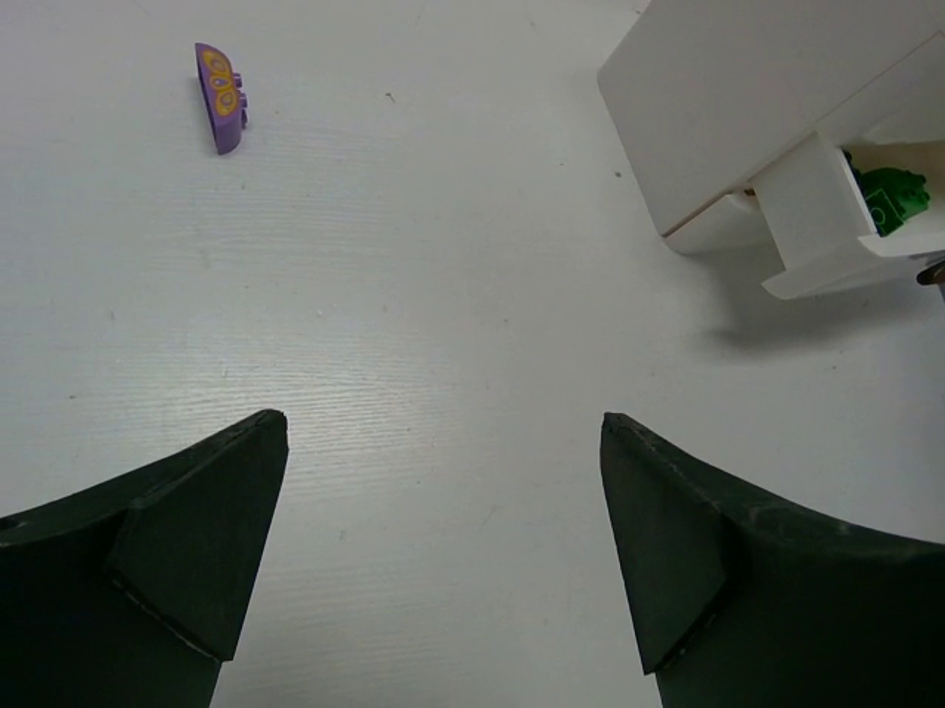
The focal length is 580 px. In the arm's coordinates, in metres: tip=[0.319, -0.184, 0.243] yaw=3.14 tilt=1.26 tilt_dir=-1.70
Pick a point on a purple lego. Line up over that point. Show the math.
Purple lego: pixel (222, 84)
Where the gripper would land: (319, 509)
Offset right in the image ≈ -0.091 m
Offset up in the image ≈ 0.260 m
Image right, in the arm's axes = (cos(yaw), sin(yaw)) = (cos(3.14), sin(3.14)) = (-1.000, 0.002)
Image up, in the arm's axes = (-sin(yaw), cos(yaw)) = (-0.002, -1.000)
Move = offset right × image right + offset up × image up = -0.091 × (-1.000, 0.002) + 0.260 × (-0.002, -1.000) = (0.090, -0.260) m
Target = tip + move = (0.319, -0.184) + (0.090, -0.260) = (0.409, -0.444) m
Distance to move = √(0.090² + (-0.260)²) = 0.275 m
Lined up before the move (within 0.02 m)? 0.275 ≥ 0.02, so no
